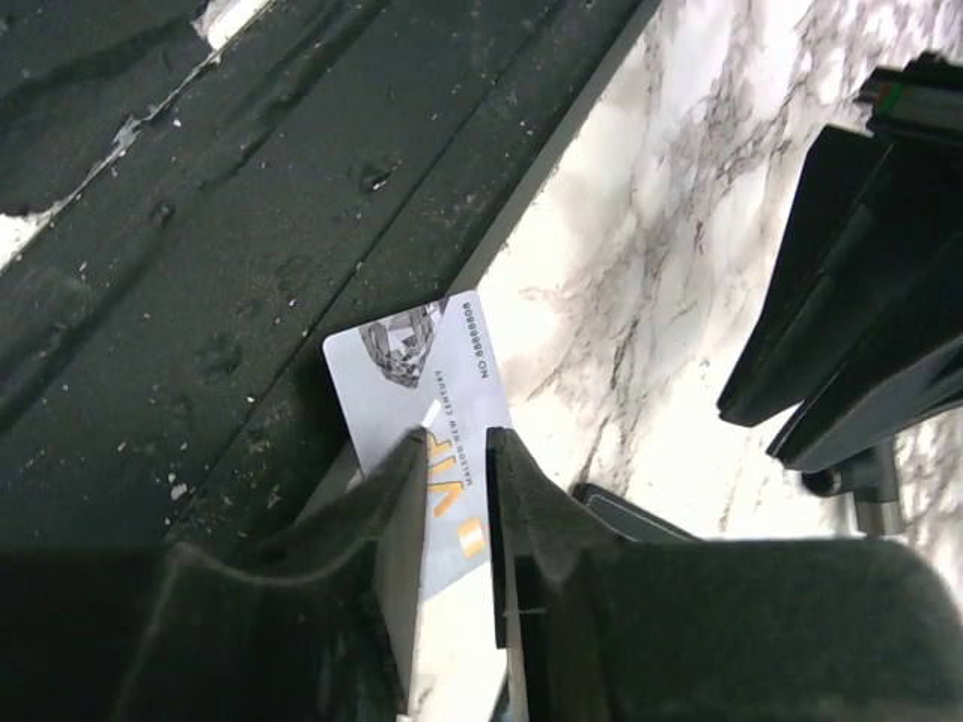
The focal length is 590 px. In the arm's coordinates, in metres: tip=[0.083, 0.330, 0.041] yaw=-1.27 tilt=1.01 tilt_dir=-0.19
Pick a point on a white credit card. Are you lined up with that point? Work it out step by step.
White credit card: pixel (419, 367)
Going straight down, the gripper lands at: (406, 430)
Error right in the picture ≈ 0.005 m
Error up in the picture ≈ 0.018 m
Picture right, in the arm's axes = (cos(yaw), sin(yaw)) = (cos(-1.27), sin(-1.27)) = (0.296, -0.955)
Picture up, in the arm's axes = (-sin(yaw), cos(yaw)) = (0.955, 0.296)
Move = error right · picture right + error up · picture up = 0.005 · (0.296, -0.955) + 0.018 · (0.955, 0.296) = (0.019, 0.001) m
Target = tip + move = (0.083, 0.330) + (0.019, 0.001) = (0.102, 0.331) m
Length of the move = √(0.019² + 0.001²) = 0.019 m
Lined up (within 0.02 m)? 0.019 < 0.02, so yes
